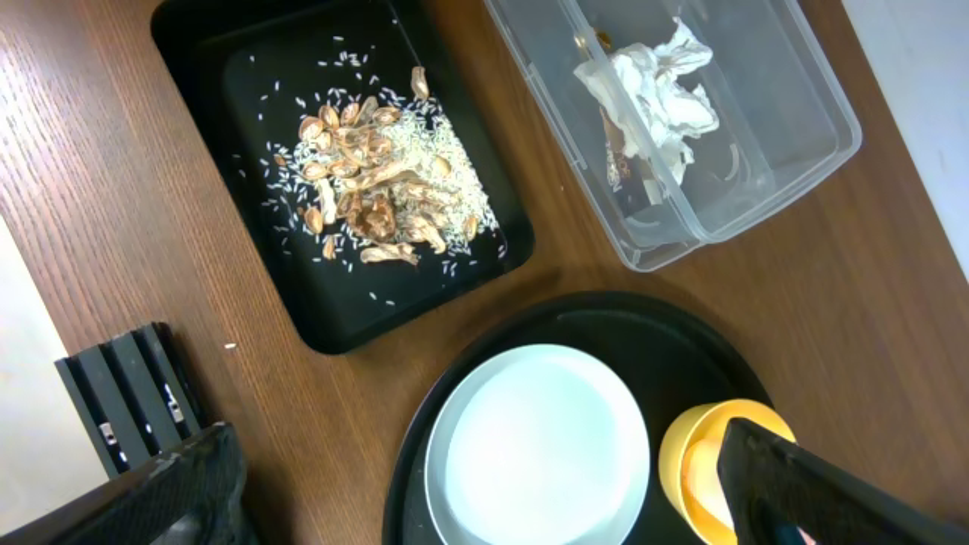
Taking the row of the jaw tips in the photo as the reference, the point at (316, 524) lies below it.
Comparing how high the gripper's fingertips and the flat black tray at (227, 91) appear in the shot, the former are lower.
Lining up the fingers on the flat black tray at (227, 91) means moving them 195mm left and 34mm up.
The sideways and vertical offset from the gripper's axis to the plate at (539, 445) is 44mm right and 230mm down.
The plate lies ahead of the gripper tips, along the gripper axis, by 227mm.
